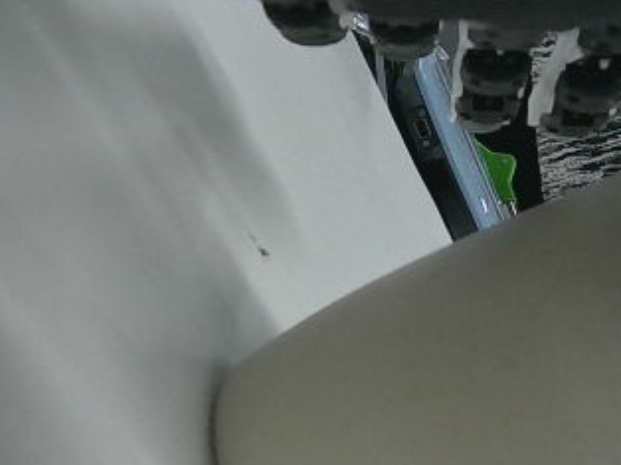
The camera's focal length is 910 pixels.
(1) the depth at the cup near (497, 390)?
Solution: approximately 16.2 cm
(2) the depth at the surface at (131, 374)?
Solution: approximately 18.1 cm
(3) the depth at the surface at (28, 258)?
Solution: approximately 16.4 cm
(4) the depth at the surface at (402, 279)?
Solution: approximately 18.9 cm
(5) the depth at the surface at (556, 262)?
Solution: approximately 16.6 cm
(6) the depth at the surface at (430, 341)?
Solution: approximately 17.2 cm
